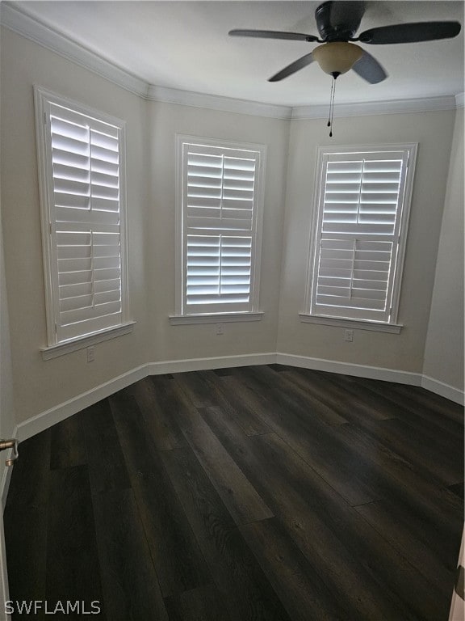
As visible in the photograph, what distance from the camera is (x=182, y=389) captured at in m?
3.65

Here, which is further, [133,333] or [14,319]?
[133,333]

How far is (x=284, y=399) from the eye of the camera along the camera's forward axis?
3520 mm

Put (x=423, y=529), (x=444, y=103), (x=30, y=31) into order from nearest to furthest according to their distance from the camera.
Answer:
(x=423, y=529), (x=30, y=31), (x=444, y=103)

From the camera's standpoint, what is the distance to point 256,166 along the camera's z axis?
12.9ft

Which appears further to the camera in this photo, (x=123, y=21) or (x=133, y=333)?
(x=133, y=333)

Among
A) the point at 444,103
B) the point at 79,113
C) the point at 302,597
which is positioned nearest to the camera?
the point at 302,597

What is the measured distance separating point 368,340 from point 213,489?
8.22 ft

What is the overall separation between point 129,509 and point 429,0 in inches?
125

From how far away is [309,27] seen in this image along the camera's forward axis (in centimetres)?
235

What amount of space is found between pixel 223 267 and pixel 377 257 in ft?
5.21

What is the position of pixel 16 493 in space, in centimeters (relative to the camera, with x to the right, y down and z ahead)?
(-122, 104, 215)

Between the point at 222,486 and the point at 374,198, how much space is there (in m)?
3.03

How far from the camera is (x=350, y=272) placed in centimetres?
399

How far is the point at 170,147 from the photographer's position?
11.9ft

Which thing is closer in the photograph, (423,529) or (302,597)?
(302,597)

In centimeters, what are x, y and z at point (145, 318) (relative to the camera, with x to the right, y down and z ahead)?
(-88, 9, 383)

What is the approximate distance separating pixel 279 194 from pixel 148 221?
1439mm

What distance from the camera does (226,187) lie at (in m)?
3.85

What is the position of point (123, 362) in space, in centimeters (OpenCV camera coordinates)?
(-103, 50, 361)

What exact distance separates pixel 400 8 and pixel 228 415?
294cm

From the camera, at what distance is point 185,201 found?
147 inches

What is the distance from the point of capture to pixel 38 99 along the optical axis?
2.49m
